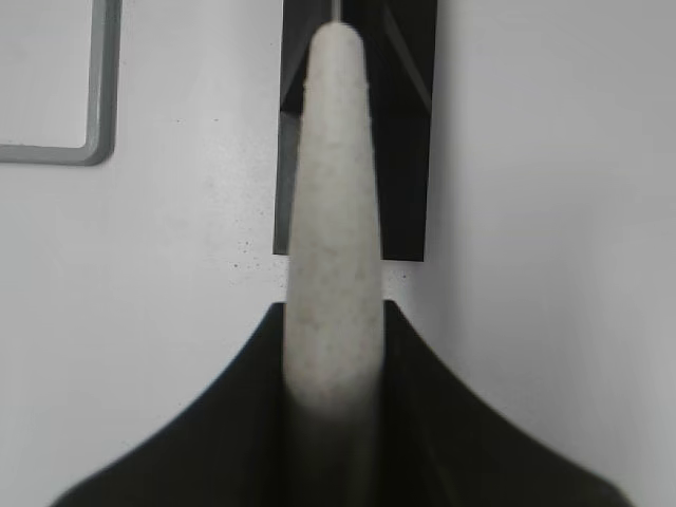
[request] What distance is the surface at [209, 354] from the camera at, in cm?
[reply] 27.4 cm
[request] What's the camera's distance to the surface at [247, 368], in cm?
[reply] 8.8 cm
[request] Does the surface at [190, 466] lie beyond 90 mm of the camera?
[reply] no
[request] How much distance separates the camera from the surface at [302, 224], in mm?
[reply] 90 mm
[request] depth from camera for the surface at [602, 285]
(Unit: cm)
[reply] 26.5 cm
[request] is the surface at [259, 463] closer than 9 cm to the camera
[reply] yes
